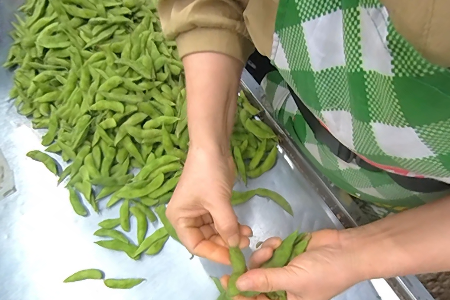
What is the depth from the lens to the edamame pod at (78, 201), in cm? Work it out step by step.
Opposite edges: (69, 187), (84, 216)
Physical size across the line of sight: about 5.0 cm
Apparent size = sqrt((84 - 69)^2 + (216 - 187)^2) = 33 px
Focal length: about 280 px
Distance = focal length * physical size / apparent size = 280 * 5.0 / 33 = 42.4 cm
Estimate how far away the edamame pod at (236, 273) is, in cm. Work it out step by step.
Opposite edges: (236, 246), (233, 296)
Physical size across the line of sight: about 4.6 cm
Apparent size = sqrt((236 - 233)^2 + (296 - 246)^2) = 50 px
Distance = focal length * physical size / apparent size = 280 * 4.6 / 50 = 25.8 cm
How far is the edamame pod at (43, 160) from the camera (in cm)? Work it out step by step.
Opposite edges: (27, 152), (59, 173)
Physical size across the line of sight: about 6.3 cm
Apparent size = sqrt((59 - 27)^2 + (173 - 152)^2) = 38 px
Distance = focal length * physical size / apparent size = 280 * 6.3 / 38 = 46.4 cm
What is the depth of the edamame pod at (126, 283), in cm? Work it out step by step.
Opposite edges: (103, 281), (144, 280)
Physical size across the line of sight: about 5.7 cm
Apparent size = sqrt((144 - 103)^2 + (281 - 280)^2) = 41 px
Distance = focal length * physical size / apparent size = 280 * 5.7 / 41 = 38.9 cm
